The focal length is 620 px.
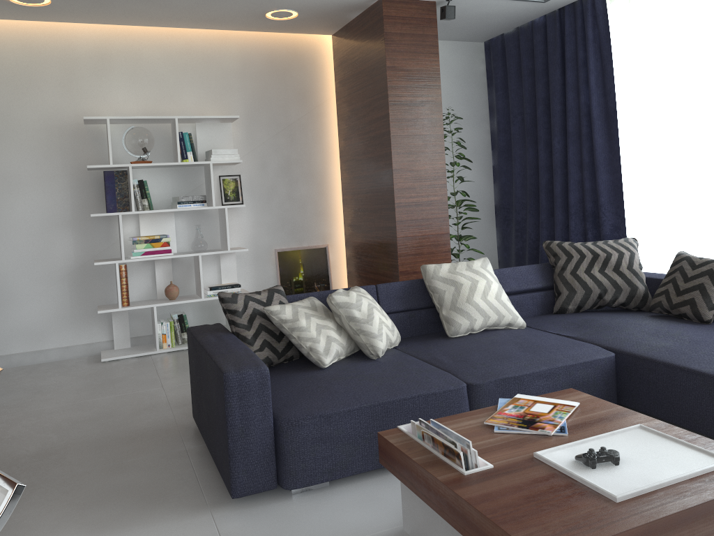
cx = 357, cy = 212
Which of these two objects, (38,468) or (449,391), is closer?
(449,391)

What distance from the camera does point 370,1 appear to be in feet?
15.0

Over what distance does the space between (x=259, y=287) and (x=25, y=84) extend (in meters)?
2.41

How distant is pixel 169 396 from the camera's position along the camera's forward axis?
3.64 metres

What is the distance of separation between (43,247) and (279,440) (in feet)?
10.6

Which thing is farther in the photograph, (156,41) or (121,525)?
(156,41)

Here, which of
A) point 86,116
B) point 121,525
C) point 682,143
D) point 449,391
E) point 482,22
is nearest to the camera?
point 121,525

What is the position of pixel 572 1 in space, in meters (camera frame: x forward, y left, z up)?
(4.90, -1.72, 1.69)

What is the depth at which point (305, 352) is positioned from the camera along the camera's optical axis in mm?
2846

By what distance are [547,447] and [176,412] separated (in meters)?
2.22

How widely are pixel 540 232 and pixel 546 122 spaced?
0.96 m

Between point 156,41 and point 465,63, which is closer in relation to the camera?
point 156,41

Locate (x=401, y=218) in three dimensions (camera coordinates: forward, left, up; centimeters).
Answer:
(457, -33, -4)

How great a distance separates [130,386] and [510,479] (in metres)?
2.96

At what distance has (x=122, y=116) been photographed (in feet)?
16.1

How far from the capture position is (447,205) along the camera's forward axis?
186 inches

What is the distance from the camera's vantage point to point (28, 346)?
15.2 ft

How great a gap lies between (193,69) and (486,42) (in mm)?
2844

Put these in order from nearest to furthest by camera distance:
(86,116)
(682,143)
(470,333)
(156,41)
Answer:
(470,333)
(682,143)
(86,116)
(156,41)

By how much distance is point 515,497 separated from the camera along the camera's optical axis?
151 centimetres

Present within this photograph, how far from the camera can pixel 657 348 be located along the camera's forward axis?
9.34ft

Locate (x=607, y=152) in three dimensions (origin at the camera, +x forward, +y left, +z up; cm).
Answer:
(478, -195, 47)

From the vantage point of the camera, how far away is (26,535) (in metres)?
2.14
